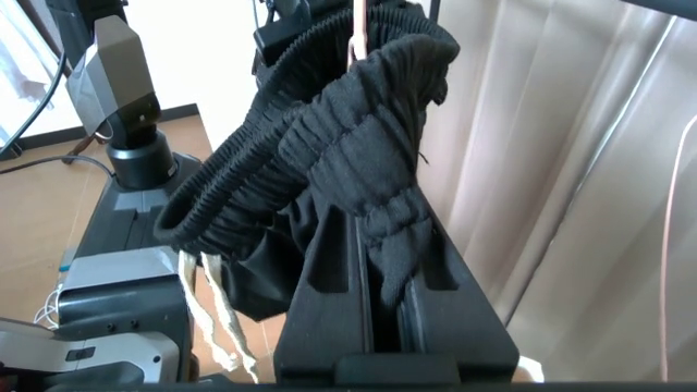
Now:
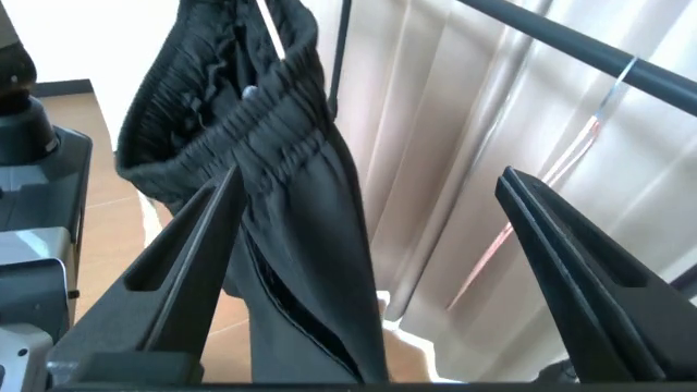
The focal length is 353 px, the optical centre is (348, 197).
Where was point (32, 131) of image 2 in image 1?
[157, 159]
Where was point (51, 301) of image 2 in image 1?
[177, 312]
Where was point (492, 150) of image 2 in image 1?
[616, 151]
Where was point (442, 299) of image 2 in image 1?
[553, 321]
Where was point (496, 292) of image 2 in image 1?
[622, 316]
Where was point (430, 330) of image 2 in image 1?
[538, 353]
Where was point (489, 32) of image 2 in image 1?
[605, 15]
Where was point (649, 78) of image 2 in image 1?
out of view
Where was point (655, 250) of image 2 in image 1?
out of view
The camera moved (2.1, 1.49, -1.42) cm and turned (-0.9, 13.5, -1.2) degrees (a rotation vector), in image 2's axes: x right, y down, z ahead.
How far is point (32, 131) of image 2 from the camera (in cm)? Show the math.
Match in image 1: (157, 159)
Lens distortion: too large to triangulate
Depth by eye ≈ 44.5 cm
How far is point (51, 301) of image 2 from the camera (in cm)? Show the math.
Match in image 1: (177, 312)
Lens distortion: too large to triangulate
Depth by eye ≈ 37.5 cm
